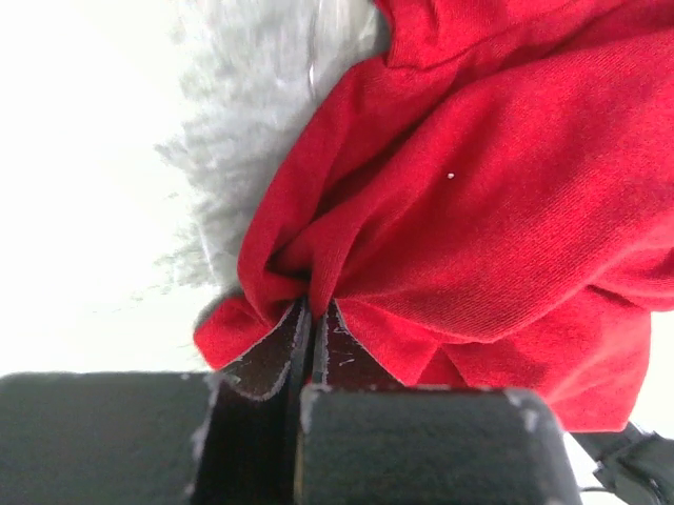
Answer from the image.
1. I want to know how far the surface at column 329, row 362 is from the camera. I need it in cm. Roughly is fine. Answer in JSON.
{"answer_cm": 9}
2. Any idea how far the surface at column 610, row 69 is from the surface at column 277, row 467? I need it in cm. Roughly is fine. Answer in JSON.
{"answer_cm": 13}
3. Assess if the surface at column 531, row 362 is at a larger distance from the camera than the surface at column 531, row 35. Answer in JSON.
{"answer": true}
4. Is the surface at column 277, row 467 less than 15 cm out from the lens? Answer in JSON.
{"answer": true}
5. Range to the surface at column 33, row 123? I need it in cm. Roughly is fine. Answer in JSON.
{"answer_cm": 9}
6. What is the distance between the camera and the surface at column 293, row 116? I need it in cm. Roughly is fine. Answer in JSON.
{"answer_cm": 11}
